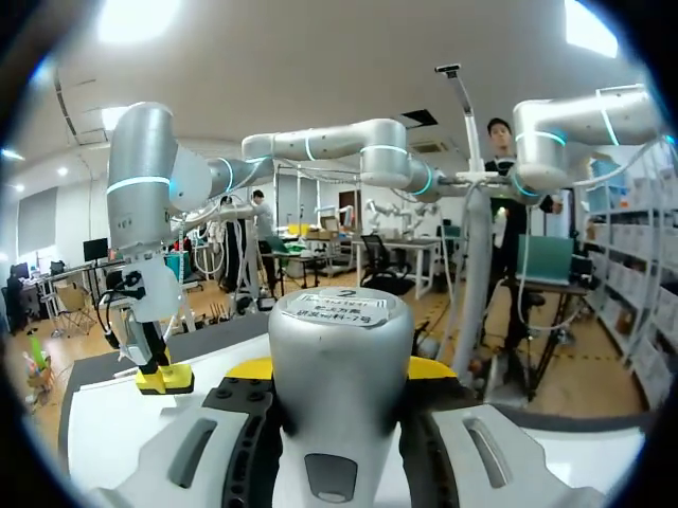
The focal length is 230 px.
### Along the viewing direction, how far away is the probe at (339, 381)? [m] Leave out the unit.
0.06

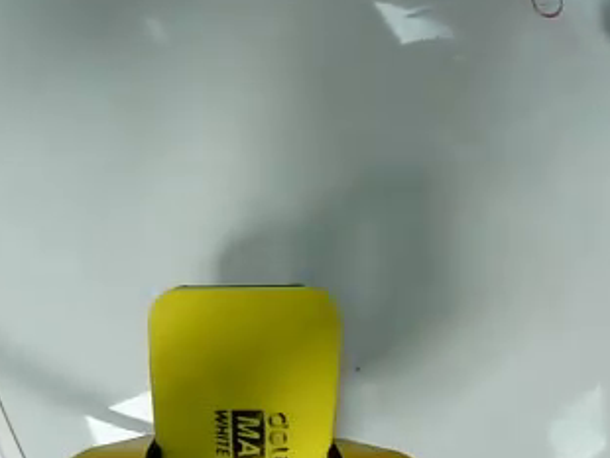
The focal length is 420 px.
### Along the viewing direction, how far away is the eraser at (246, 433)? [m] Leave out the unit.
0.09

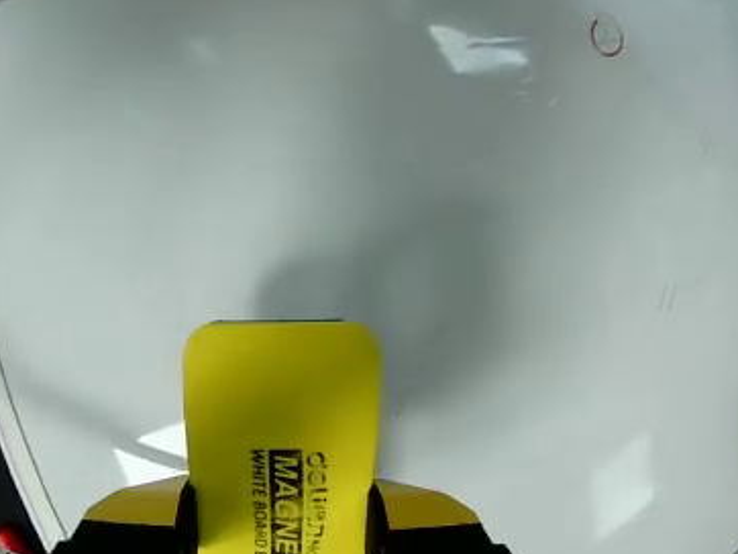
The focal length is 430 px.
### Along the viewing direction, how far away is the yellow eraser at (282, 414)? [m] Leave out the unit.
0.10

